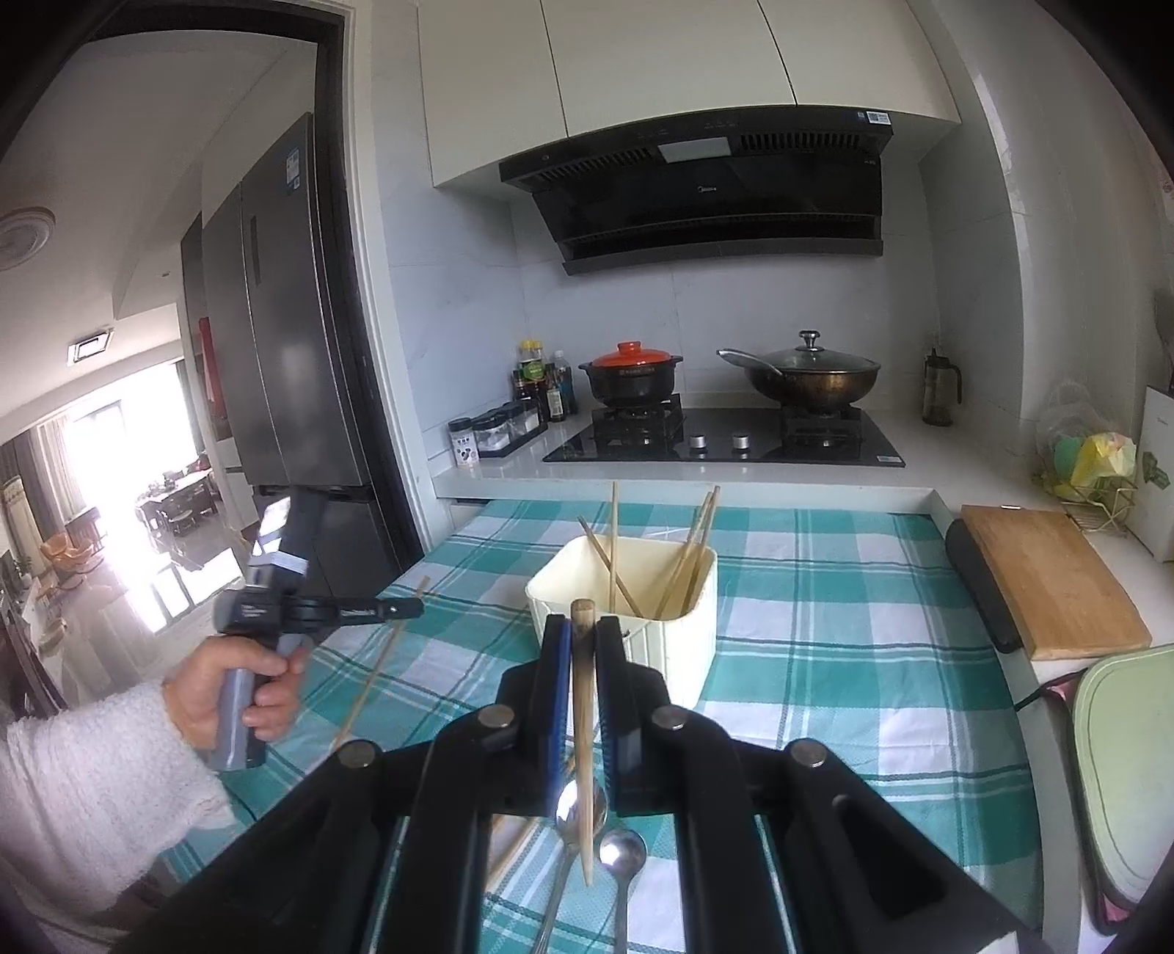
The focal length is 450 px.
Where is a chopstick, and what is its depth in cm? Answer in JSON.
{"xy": [344, 723], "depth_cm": 42.3}
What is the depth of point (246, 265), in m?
0.941
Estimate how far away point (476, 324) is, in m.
1.134
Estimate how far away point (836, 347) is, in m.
1.040
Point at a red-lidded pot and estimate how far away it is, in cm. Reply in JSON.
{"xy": [633, 376], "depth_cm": 98.0}
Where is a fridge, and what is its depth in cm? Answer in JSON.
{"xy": [307, 422], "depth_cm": 105.8}
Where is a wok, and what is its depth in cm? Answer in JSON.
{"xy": [817, 379], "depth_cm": 76.3}
